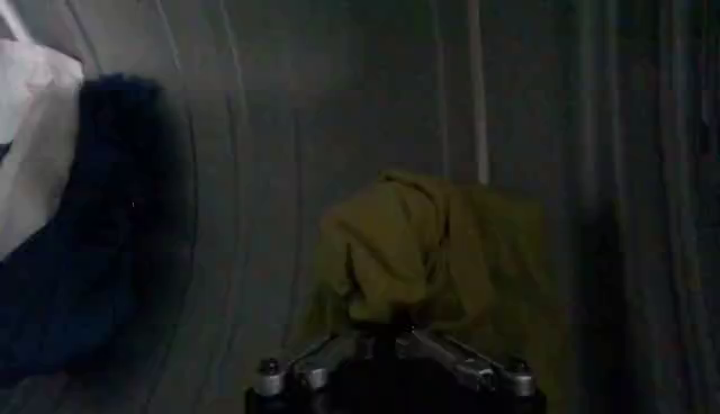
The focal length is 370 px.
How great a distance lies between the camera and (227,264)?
0.241m

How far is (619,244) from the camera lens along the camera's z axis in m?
0.172

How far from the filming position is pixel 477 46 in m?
0.187

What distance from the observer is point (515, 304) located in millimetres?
174

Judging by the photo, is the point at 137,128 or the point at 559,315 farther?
the point at 137,128

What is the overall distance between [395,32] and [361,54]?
0.071ft

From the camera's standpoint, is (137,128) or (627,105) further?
(137,128)

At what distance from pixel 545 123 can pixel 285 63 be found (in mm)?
148

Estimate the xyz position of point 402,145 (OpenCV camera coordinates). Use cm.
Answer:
(2.3, -3.7, 20.6)

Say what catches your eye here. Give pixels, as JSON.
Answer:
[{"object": "yellow-green cloth", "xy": [426, 248]}]

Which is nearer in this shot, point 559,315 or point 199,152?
point 559,315

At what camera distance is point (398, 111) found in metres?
0.204

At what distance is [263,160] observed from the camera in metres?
0.232

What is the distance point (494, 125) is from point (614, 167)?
0.189ft

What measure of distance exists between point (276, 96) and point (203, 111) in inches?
2.21

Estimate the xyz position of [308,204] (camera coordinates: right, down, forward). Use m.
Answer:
(-0.031, -0.005, 0.222)

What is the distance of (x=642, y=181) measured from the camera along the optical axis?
0.166m

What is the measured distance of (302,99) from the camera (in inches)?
8.67
